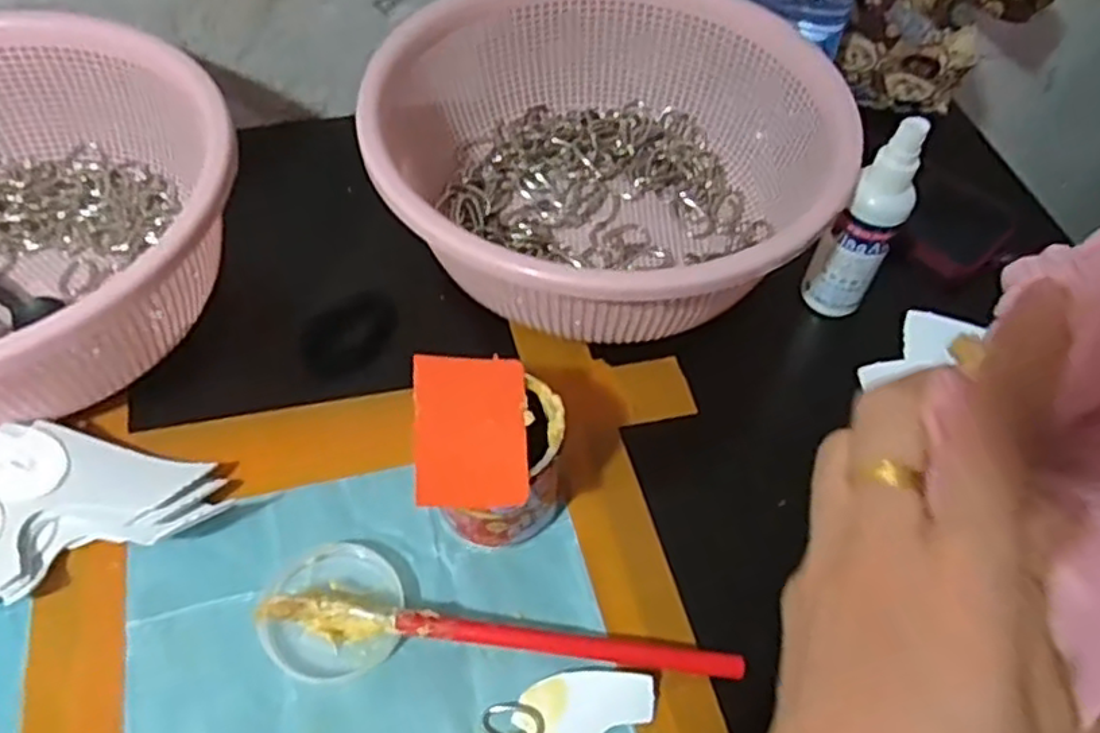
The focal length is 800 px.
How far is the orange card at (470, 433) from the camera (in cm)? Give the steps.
Edges: (470, 358), (470, 512)
True size ≈ 7.0 cm
Apparent size = 512 - 358 = 154 px
Depth = focal length · true size / apparent size = 800 · 7.0 / 154 = 36.4 cm
